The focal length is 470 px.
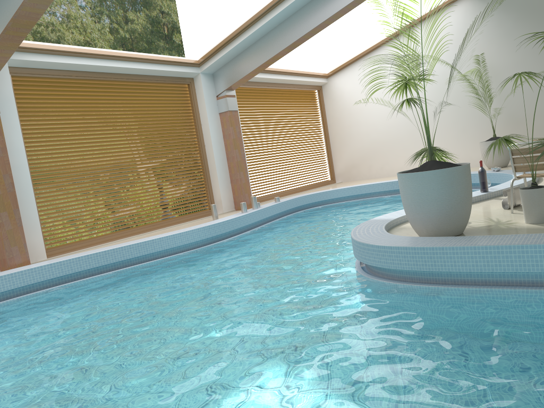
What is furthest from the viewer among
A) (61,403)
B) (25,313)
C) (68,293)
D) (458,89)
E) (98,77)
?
(458,89)

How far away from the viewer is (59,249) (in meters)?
7.60

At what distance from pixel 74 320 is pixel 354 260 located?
9.52ft

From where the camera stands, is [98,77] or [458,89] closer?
[98,77]

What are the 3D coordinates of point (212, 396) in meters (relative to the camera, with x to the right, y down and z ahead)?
(-0.32, 1.04, 2.55)

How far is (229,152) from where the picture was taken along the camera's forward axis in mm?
10420

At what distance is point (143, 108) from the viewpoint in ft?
31.0

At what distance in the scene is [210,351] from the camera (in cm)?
318

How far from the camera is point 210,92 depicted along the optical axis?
33.7 ft

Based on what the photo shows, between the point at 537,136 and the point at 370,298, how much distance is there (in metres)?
9.49

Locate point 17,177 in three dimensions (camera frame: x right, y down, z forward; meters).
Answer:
(-3.76, -0.40, 6.95)

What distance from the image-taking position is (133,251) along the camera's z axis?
22.8 ft

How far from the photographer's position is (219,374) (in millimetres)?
2804

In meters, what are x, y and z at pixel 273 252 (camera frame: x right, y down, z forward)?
(0.02, 0.65, 6.37)

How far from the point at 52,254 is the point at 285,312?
17.1ft

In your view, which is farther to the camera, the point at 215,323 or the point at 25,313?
the point at 25,313

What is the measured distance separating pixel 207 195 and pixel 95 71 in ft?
11.1

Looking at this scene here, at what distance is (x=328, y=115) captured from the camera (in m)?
14.4

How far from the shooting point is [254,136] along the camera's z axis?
39.6ft

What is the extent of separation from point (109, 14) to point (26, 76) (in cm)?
1288

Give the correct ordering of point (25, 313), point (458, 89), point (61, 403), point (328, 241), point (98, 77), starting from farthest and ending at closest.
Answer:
point (458, 89), point (98, 77), point (328, 241), point (25, 313), point (61, 403)

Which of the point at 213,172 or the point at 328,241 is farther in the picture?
the point at 213,172

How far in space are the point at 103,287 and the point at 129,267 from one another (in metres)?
1.09
